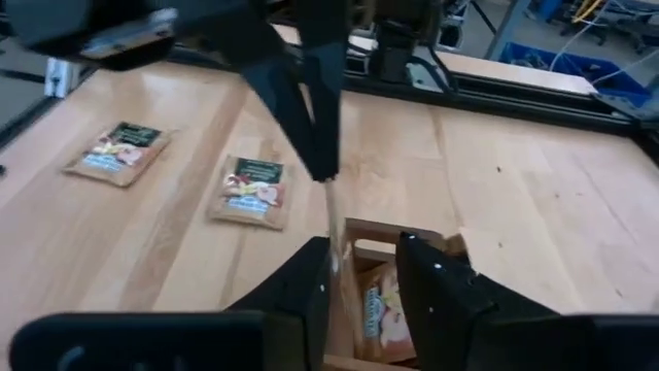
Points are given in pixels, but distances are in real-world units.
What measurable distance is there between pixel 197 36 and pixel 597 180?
457mm

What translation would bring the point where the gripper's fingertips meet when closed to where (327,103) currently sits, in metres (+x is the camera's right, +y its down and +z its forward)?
(-0.012, -0.050, 0.018)

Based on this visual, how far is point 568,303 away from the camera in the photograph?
0.890 feet

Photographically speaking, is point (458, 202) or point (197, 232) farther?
point (458, 202)

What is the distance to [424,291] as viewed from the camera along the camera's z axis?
8.1cm

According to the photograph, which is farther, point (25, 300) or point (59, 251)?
point (59, 251)

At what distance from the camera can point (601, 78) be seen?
2.213 meters

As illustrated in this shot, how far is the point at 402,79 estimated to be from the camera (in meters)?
0.443

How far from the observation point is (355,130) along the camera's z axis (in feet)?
1.282

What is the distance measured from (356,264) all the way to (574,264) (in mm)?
212

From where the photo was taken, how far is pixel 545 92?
49.5cm

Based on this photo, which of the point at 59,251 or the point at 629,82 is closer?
the point at 59,251

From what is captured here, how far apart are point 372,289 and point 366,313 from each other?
1.7cm

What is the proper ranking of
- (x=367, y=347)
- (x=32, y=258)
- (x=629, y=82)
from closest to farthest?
(x=367, y=347), (x=32, y=258), (x=629, y=82)

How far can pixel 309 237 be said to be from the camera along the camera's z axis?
280 mm

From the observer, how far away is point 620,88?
85.37 inches

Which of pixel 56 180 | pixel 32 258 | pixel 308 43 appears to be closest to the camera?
pixel 308 43

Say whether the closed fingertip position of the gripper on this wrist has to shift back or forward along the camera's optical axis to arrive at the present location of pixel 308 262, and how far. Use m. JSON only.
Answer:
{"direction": "back", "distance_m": 0.028}

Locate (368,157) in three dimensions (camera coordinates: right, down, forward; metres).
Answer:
(0.040, -0.033, 0.362)

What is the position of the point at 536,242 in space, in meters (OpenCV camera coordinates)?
(0.193, 0.051, 0.312)

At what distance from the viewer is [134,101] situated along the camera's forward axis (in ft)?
1.210

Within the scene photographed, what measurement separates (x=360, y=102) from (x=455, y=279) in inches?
15.21

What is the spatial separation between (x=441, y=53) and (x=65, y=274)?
58.4 cm

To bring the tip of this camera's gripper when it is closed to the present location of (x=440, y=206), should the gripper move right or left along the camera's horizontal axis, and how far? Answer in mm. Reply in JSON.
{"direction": "right", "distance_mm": 96}

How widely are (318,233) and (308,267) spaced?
0.206m

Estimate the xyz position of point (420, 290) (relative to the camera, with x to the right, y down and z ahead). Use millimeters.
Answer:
(22, 25, 83)

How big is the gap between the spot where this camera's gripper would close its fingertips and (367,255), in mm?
128
